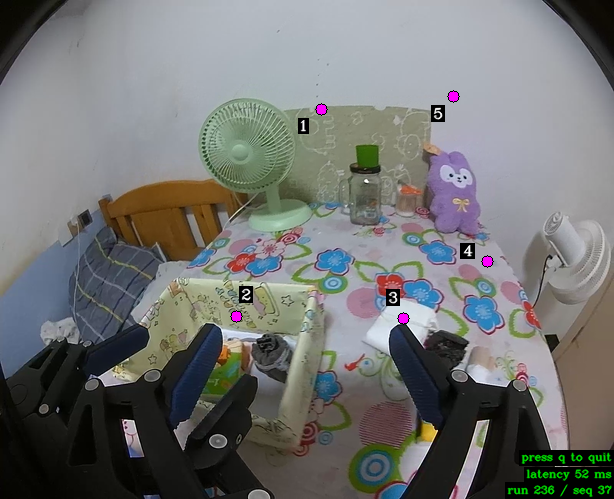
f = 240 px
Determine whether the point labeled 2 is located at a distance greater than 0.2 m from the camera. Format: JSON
{"answer": true}
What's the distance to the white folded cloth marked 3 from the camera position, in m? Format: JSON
{"answer_m": 0.287}
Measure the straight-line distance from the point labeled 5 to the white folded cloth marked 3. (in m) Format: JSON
{"answer_m": 0.574}
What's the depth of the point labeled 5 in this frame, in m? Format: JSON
{"answer_m": 0.404}
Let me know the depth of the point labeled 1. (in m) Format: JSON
{"answer_m": 0.532}
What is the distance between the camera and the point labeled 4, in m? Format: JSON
{"answer_m": 0.387}
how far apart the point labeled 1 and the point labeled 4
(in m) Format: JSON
{"answer_m": 0.546}
